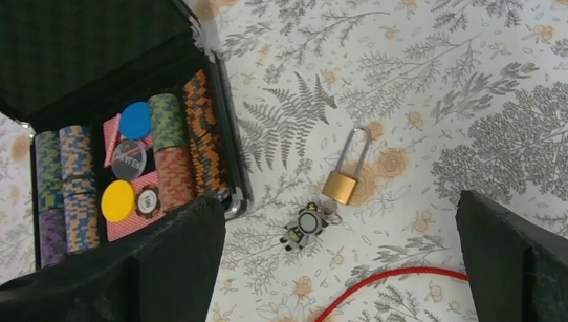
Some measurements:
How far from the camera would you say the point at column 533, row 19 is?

39.9 centimeters.

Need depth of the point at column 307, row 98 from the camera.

50.3 centimeters.

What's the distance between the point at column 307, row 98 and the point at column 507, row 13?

22.4 centimeters.

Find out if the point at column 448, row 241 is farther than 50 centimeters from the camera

No.

